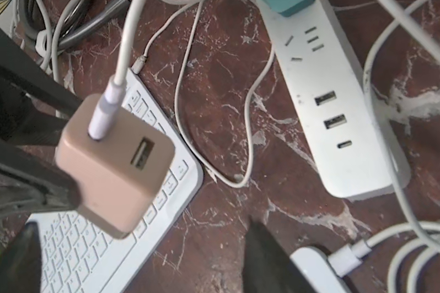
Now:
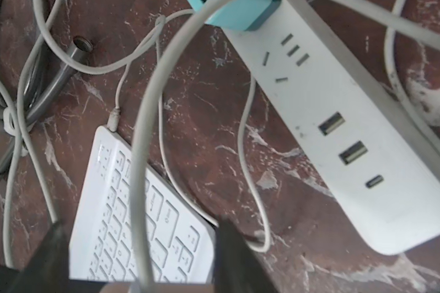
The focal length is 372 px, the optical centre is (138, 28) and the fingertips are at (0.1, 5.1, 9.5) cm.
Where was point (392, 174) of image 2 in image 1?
[359, 141]
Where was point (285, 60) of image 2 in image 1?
[304, 45]
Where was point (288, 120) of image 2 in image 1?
[292, 90]
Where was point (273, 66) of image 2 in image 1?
[293, 48]
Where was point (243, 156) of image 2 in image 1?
[246, 115]
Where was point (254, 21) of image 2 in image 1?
[290, 8]
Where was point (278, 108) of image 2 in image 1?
[287, 79]
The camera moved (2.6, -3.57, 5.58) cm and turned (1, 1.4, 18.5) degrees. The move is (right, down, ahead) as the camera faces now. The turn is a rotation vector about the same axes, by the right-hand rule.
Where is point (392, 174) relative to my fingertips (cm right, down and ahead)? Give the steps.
Match in image 1: (359, 141)
Lens distortion: small
Without the rotation = (359, 141) rotated by (-1, -1.4, -18.5) degrees = (373, 72)
Shift in y = 72 − 174 = -102 px
Pixels from centre = 72 − 28 = 44 px
Depth = (focal length × move down − pixels from centre × move ahead) ÷ shift = (372 × (-3.57) − 44 × 5.58) ÷ (-102) = (-1328.04 − 245.52) ÷ (-102) = -1573.56 ÷ (-102) = 15.4 cm
Right of the camera ≈ 10.5 cm
Down from the camera ≈ 5.7 cm
Offset = (right, down, depth) − fingertips = (10.5, 5.7, 15.4) − (0.1, 5.1, 9.5) = (10.4, 0.6, 5.9) cm
Is that point where the fingertips would close? no
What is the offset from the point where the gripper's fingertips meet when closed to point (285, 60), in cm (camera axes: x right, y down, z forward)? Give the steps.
Match in image 1: (304, 45)
Lens distortion: small
Without the rotation = (304, 45) rotated by (-1, -1.4, -18.5) degrees = (291, 0)
Shift in y = 0 − 60 = -60 px
Pixels from centre = 0 − 28 = -28 px
Depth = (focal length × move down − pixels from centre × move ahead) ÷ shift = (372 × (-3.57) − (-28) × 5.58) ÷ (-60) = (-1328.04 − (-156.24)) ÷ (-60) = -1171.8 ÷ (-60) = 19.5 cm
Right of the camera ≈ 7.7 cm
Down from the camera ≈ 1.5 cm
Offset = (right, down, depth) − fingertips = (7.7, 1.5, 19.5) − (0.1, 5.1, 9.5) = (7.6, -3.6, 10.0) cm
Is that point where the fingertips would close? no
